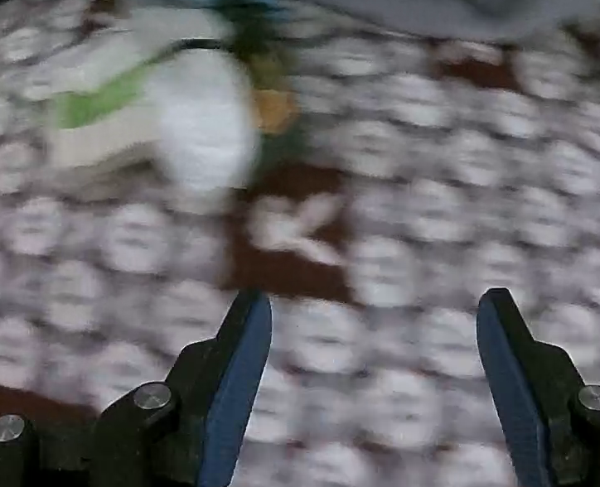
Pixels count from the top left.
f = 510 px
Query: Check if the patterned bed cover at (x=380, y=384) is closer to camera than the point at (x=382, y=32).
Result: yes
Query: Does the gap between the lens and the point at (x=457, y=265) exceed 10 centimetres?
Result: yes
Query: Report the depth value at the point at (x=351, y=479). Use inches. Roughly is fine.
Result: The point at (x=351, y=479) is at a depth of 6 inches.
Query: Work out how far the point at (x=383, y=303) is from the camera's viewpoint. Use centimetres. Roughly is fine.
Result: Measured from the camera, the point at (x=383, y=303) is 19 centimetres away.
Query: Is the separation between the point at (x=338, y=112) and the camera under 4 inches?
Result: no
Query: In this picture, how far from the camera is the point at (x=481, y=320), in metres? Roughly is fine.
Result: Seen from the camera, the point at (x=481, y=320) lies at a depth of 0.12 metres.
